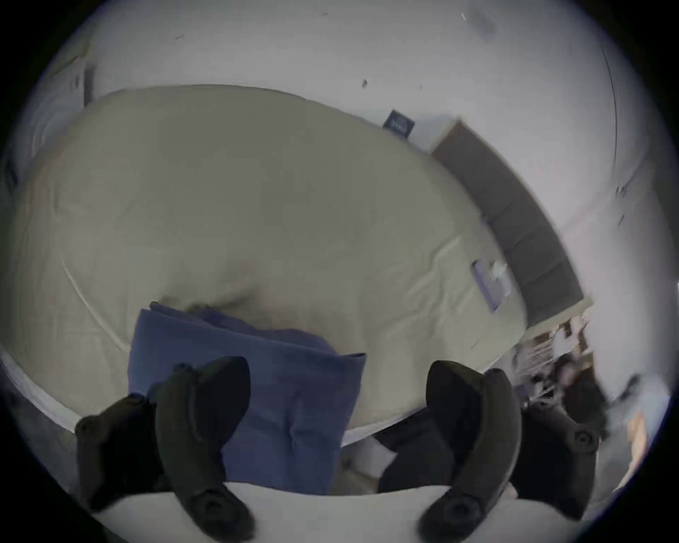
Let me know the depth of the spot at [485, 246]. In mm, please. 645 millimeters
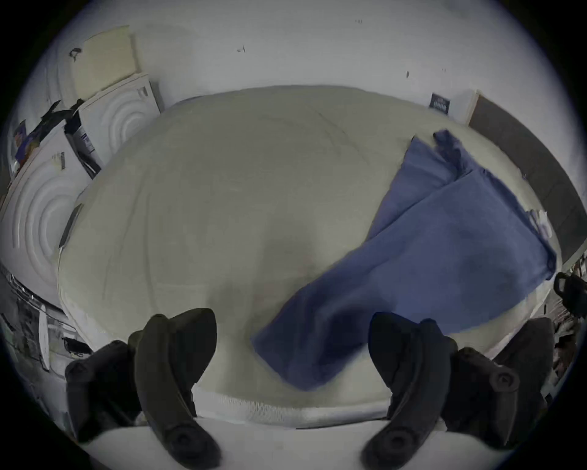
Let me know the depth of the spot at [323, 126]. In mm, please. 308 millimeters
